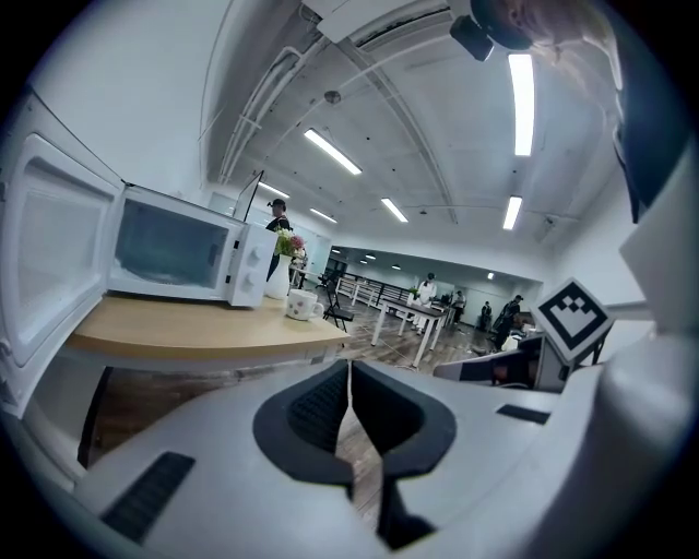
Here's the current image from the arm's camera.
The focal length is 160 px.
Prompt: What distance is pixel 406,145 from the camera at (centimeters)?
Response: around 254.8 cm

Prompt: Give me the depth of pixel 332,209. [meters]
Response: around 5.806 m

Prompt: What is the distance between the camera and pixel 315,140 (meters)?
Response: around 2.114 m

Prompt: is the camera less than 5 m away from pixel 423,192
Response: yes

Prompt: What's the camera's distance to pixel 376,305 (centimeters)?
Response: around 554.4 cm

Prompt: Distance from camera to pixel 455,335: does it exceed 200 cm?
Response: yes

